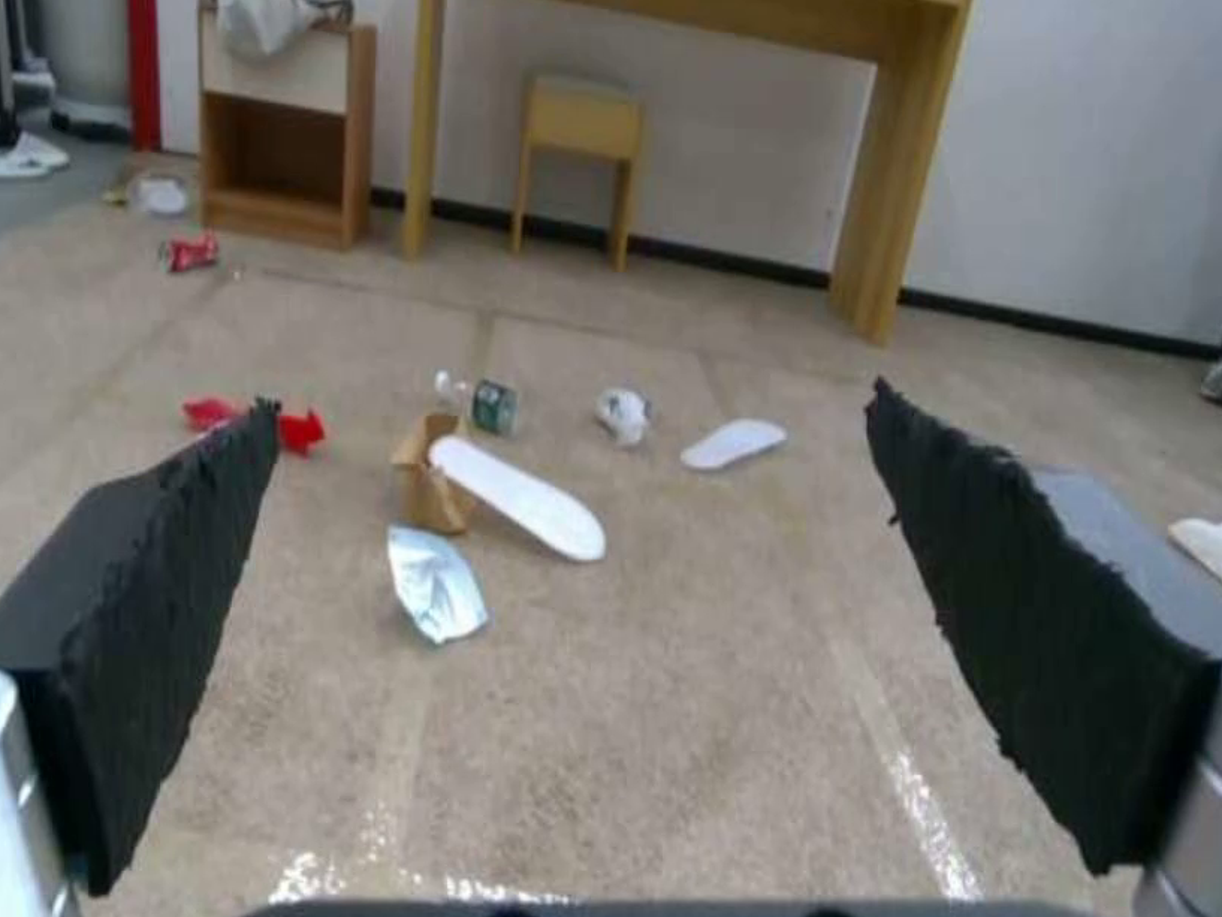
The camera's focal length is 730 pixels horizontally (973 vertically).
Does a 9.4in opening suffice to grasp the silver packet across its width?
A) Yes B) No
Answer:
A
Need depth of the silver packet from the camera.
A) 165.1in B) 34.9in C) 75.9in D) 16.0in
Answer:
B
